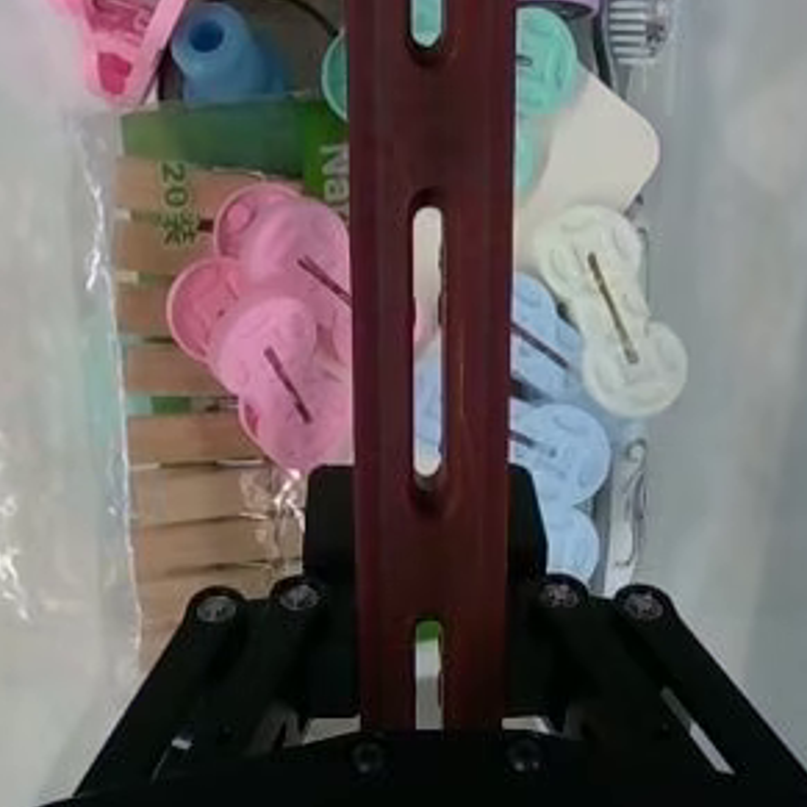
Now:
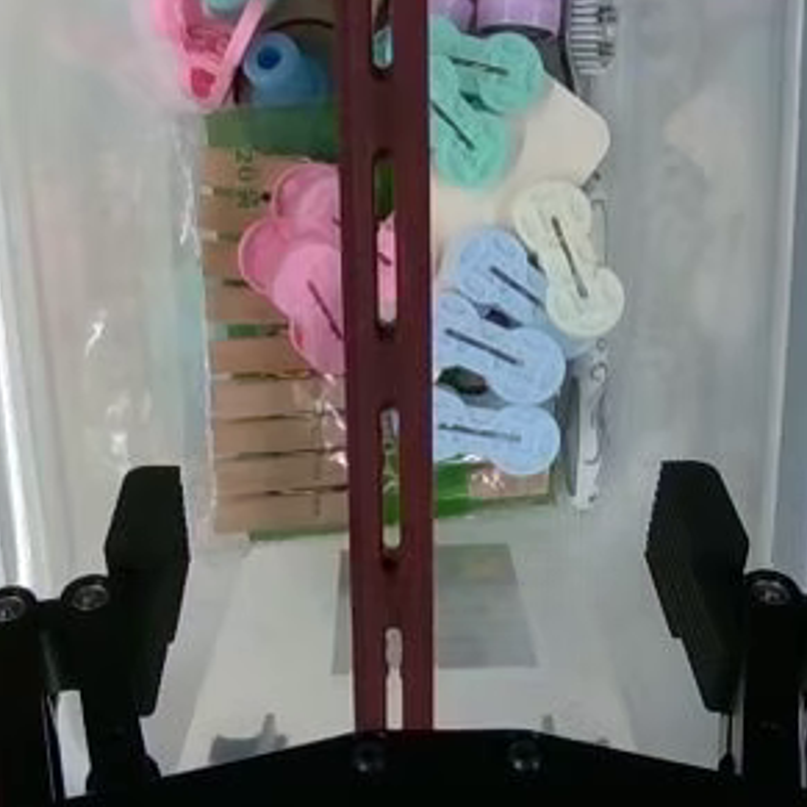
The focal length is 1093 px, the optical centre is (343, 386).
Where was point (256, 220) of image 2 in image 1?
[192, 261]
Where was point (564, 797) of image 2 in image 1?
on the gripper
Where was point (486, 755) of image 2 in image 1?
on the gripper
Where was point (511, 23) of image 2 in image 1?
out of view
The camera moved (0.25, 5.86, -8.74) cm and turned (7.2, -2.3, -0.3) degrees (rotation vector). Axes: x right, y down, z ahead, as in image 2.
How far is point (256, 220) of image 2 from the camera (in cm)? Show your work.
Match in image 1: (192, 261)
Lens distortion: small
With the camera's turn undone = (192, 261) rotated by (-7.2, 2.3, 0.3) degrees = (238, 399)
Parallax in y = 399 - 220 = 179 px
Pixels from centre = 399 - 386 = 13 px
Depth = (focal length * move down - pixels from centre * move ahead) / parallax = (1093 * 5.86 - 13 * (-8.74)) / 179 = (6404.98 - (-113.62)) / 179 = 6518.6 / 179 = 36.4 cm
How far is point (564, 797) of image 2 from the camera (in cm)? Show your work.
Match in image 1: it moves with the camera, so can't triangulate
Depth ≈ 11.6 cm
